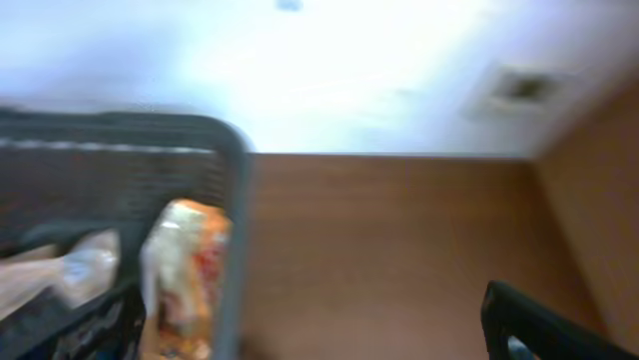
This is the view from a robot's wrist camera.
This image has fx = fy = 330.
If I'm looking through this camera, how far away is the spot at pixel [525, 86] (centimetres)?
~56.9 centimetres
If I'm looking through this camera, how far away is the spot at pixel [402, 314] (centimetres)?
~55.5 centimetres
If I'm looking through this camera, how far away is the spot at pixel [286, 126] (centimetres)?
~62.8 centimetres
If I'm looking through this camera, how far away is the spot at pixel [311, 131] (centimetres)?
~64.8 centimetres
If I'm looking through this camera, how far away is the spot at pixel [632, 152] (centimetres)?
~55.0 centimetres
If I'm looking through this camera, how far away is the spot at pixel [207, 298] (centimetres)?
~36.7 centimetres
